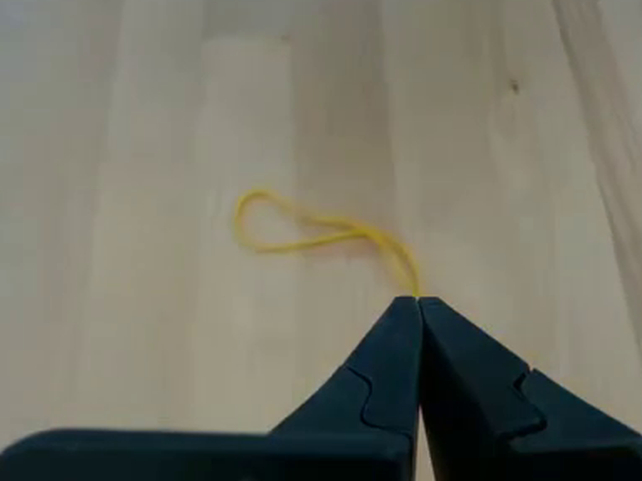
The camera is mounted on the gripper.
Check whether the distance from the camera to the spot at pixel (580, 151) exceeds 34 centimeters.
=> No
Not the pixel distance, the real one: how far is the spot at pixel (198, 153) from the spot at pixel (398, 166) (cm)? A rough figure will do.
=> 10 centimeters
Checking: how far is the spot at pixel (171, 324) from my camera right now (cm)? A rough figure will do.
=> 24 centimeters
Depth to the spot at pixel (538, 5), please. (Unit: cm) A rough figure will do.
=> 29 centimeters
